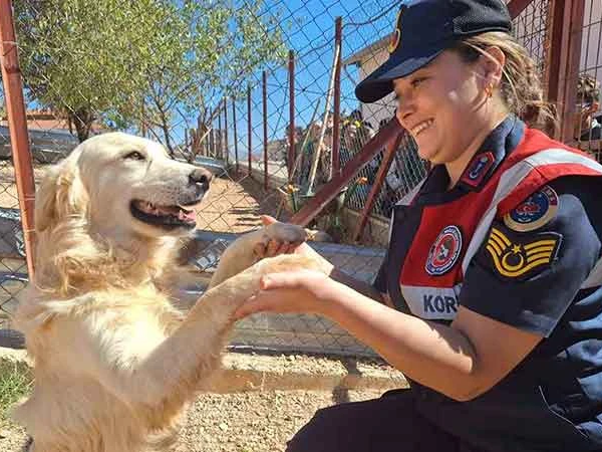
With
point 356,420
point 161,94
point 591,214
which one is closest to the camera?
point 591,214

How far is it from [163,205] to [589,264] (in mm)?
1542

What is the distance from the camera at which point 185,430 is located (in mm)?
2902

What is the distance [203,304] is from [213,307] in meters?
0.05

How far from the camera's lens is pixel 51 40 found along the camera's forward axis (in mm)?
4330

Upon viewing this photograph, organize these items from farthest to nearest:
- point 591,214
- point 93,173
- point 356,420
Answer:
point 93,173 → point 356,420 → point 591,214

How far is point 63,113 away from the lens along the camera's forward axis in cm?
744

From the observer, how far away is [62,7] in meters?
5.60

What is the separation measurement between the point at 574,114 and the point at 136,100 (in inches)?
179

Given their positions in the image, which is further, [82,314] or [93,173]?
[93,173]

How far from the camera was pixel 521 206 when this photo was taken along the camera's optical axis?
125 centimetres

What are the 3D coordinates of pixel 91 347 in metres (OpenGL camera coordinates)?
(-0.71, -0.41, -1.74)

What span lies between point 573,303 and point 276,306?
2.39ft

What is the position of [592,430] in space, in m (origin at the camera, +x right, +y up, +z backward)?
(0.73, -0.52, -1.37)

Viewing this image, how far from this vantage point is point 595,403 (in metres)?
1.38

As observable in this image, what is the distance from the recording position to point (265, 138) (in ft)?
27.0

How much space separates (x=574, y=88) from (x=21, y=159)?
2.93 m

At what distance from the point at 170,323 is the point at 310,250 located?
0.61m

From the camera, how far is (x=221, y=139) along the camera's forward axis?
446 inches

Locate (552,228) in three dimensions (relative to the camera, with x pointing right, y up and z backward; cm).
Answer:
(56, -1, -120)

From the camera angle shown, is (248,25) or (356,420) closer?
(356,420)

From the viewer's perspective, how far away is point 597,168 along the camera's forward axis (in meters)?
1.29

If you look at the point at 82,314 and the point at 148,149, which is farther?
the point at 148,149
